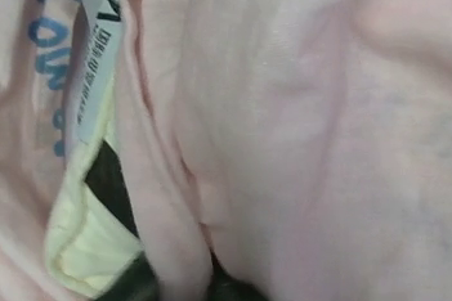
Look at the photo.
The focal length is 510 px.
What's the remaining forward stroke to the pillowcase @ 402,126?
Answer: 1.7 centimetres
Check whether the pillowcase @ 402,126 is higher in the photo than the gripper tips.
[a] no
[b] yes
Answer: [b]
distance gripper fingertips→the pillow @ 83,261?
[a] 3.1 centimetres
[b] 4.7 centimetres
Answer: [a]
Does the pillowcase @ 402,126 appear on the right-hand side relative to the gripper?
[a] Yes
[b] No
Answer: [a]
